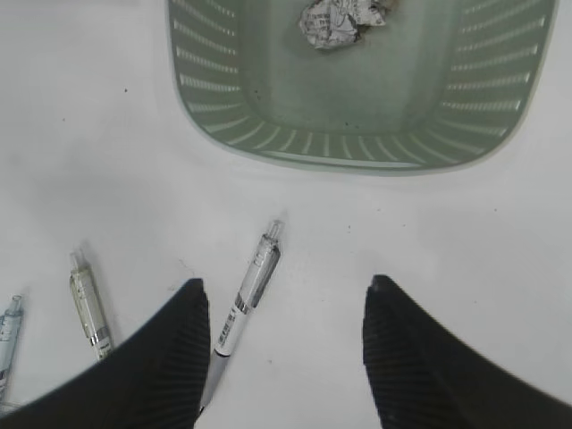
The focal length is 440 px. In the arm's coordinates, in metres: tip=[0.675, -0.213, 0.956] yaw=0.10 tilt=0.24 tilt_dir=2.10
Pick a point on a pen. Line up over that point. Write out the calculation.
Pen: at (82, 281)
Where the gripper would land: (304, 185)
Gap right in the image ≈ -0.145 m
Gap up in the image ≈ -0.065 m
Image right, in the arm's axes = (cos(yaw), sin(yaw)) = (cos(0.10), sin(0.10)) = (0.995, 0.100)
Image up, in the arm's axes = (-sin(yaw), cos(yaw)) = (-0.100, 0.995)
Move = gap right · image right + gap up · image up = -0.145 · (0.995, 0.100) + (-0.065) · (-0.100, 0.995) = (-0.138, -0.079) m
Goal = tip + move = (0.675, -0.213) + (-0.138, -0.079) = (0.537, -0.292) m
Distance to move = √((-0.138)² + (-0.079)²) = 0.159 m
Lined up to begin with (within 0.02 m)? 0.159 ≥ 0.02, so no
